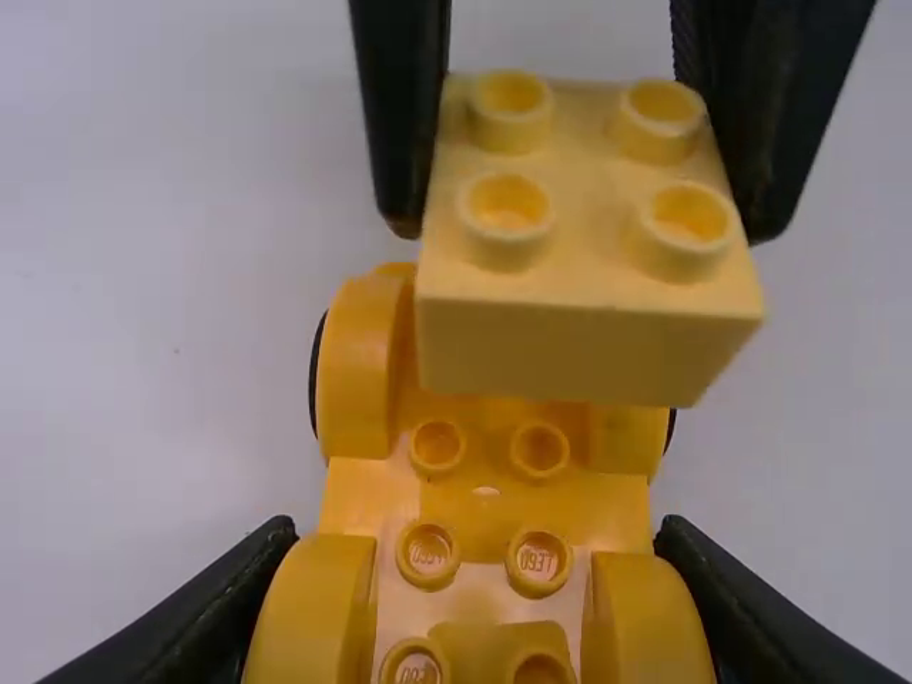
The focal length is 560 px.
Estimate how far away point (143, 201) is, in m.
0.153
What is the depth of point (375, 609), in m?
0.079
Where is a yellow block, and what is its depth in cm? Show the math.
Pixel: (587, 274)
Opposite edges: (424, 230), (747, 249)
Size in pixels = √((747 - 424)² + (249 - 230)²) = 324 px
Real size ≈ 3.2 cm
Distance from the camera = focal length × real size / size in pixels = 560 × 3.2 / 324 = 5.5 cm
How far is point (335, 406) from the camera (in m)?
0.087
